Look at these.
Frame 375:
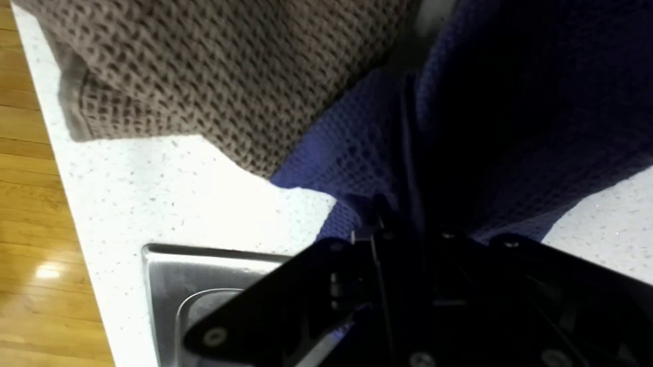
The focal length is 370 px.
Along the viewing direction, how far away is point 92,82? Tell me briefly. 13.4 centimetres.
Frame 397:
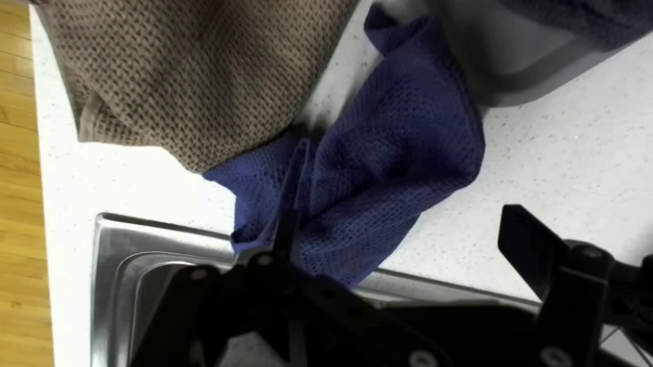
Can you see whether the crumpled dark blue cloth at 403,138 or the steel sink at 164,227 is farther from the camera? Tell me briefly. Looks like the steel sink.
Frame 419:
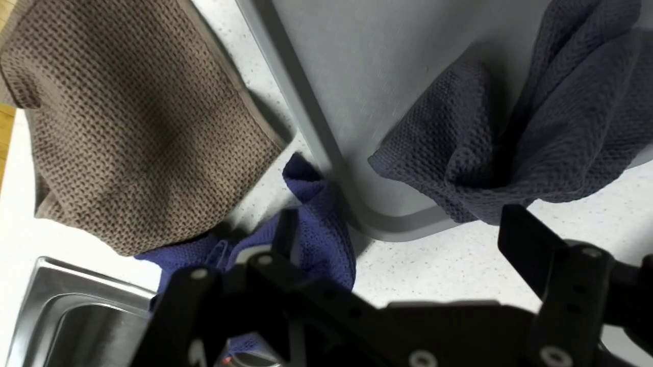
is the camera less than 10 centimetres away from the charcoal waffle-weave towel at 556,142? No
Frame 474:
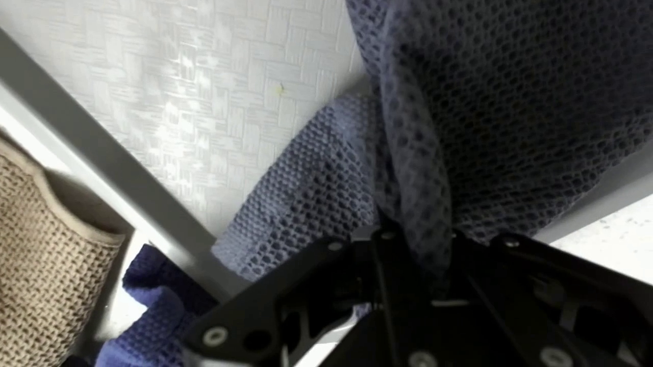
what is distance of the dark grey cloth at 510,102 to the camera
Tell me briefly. About 16.0 centimetres from the camera.
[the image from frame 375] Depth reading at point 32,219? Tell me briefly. Roughly 142.8 centimetres.
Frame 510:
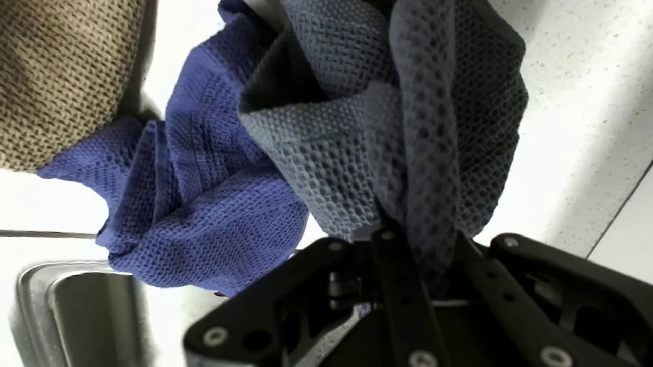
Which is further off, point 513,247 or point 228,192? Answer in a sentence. It's point 228,192.
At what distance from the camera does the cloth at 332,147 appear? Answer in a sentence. It's about 15.1 centimetres away.
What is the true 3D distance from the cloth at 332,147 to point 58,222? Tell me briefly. ~29.5 centimetres
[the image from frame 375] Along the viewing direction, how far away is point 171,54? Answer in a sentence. I'd say 11.3 centimetres.
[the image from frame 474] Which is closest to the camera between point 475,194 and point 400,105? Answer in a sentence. Point 400,105 is closer.
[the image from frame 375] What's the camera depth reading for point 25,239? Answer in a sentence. It's 148.4 centimetres away.
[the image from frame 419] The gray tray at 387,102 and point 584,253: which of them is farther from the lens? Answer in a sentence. The gray tray at 387,102 is more distant.
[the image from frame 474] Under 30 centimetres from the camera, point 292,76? Yes
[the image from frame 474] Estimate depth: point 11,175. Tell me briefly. 20.2 centimetres.
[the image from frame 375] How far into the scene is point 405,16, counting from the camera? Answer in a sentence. Its depth is about 14.3 centimetres.
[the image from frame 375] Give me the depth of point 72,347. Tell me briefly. 182.9 centimetres, roughly.
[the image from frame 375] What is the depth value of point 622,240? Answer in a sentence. The depth is 22.8 centimetres.
